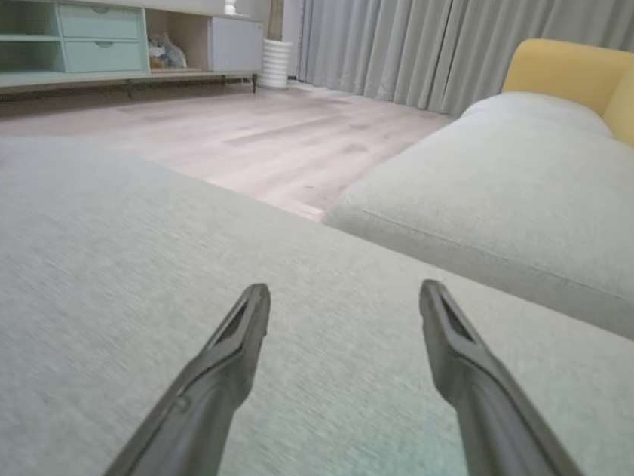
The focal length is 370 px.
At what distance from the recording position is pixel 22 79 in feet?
5.59

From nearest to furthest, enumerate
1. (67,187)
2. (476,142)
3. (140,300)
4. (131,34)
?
(140,300)
(67,187)
(476,142)
(131,34)

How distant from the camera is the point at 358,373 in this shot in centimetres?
16.0

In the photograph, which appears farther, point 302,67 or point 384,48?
point 302,67

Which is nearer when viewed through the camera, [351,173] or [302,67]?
[351,173]

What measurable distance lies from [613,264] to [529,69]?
252.1 centimetres

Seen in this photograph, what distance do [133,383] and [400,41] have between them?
3.74 meters

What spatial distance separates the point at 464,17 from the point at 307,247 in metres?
3.50

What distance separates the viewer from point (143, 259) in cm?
22.3

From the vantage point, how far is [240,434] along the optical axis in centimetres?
12.9

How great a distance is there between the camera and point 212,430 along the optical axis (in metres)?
0.07

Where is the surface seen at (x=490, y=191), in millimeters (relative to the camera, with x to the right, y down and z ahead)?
(225, -61, 474)

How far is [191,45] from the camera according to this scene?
2527 millimetres

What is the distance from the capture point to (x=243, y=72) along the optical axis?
2.78 metres

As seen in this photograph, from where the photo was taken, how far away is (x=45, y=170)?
339mm

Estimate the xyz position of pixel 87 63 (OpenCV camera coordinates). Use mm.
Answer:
(-1115, -847, 1911)

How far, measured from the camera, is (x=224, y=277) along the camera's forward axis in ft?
0.71

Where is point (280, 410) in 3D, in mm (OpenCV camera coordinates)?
(-14, 66, 139)

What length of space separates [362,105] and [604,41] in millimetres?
1836

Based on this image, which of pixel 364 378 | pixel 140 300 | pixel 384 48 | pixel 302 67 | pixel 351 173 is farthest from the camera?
pixel 302 67

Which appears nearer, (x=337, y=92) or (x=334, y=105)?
(x=334, y=105)

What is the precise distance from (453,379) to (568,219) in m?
0.44

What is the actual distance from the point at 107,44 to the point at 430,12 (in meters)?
2.48
